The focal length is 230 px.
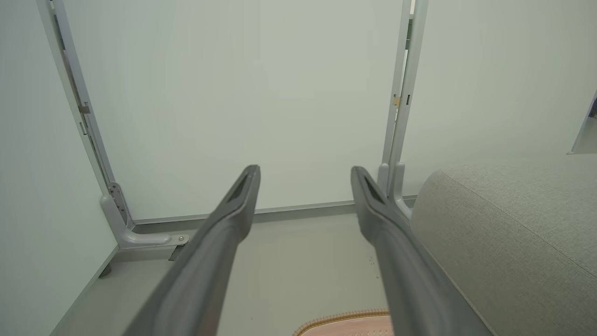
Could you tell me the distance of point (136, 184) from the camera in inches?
30.02

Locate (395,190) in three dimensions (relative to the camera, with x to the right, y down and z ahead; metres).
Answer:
(0.387, 0.123, 0.916)

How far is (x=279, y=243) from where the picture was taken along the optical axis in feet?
2.697

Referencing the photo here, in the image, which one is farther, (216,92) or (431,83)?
(431,83)

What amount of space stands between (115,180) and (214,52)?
1.758 ft

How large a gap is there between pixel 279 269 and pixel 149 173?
53.1 cm

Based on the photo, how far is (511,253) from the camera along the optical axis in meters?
0.403

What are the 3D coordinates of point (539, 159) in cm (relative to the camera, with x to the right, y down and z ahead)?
(65.6, 0.0, 59.6)

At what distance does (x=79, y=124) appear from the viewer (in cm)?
56.4

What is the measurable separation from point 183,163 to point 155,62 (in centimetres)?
31.5

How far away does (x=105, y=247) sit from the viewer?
0.640 metres

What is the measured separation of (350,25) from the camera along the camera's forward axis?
2.244 feet

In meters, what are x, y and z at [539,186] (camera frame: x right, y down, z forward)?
(0.523, 0.058, 0.474)

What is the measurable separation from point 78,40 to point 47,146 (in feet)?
1.028

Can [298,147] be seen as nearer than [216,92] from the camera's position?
No

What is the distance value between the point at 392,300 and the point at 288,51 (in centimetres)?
72.0

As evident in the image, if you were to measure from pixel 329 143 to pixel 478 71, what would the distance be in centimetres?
59.5

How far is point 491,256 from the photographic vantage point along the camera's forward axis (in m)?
0.436

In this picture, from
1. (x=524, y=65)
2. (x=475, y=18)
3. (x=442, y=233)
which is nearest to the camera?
(x=442, y=233)

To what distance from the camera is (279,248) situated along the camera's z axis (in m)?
0.797

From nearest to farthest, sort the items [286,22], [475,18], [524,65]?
[286,22] < [475,18] < [524,65]

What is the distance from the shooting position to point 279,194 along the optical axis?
2.845ft
